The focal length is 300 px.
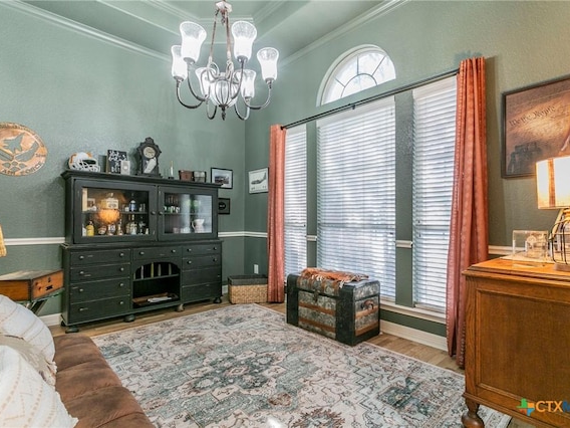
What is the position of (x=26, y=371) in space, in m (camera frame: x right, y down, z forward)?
(-0.76, 0.46, 0.86)

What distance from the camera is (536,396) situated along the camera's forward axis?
146cm

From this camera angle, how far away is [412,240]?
9.57 feet

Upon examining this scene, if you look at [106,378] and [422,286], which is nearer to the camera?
[106,378]

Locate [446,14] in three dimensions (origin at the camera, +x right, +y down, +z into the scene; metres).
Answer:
(1.46, -1.81, 2.71)

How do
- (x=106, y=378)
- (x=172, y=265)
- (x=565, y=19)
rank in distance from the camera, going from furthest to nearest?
(x=172, y=265) → (x=565, y=19) → (x=106, y=378)

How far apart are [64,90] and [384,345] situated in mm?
4421

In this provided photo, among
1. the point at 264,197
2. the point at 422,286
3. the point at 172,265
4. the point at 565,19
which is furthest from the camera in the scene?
the point at 264,197

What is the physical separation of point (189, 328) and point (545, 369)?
9.52 feet

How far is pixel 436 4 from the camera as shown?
2.77 metres

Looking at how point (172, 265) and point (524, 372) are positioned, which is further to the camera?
point (172, 265)

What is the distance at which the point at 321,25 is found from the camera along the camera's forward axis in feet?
11.5

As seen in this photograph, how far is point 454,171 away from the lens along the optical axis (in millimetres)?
2535

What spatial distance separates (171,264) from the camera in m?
3.84

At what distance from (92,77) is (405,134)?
12.2ft

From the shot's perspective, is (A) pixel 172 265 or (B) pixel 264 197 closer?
(A) pixel 172 265

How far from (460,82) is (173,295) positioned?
388 centimetres

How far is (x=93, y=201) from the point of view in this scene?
338 cm

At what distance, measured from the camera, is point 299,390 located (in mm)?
2038

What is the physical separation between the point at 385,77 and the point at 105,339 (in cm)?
394

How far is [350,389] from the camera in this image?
6.70 ft

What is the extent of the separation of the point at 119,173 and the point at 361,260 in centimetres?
313

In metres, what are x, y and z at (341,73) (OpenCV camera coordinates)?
(0.70, -1.74, 3.70)
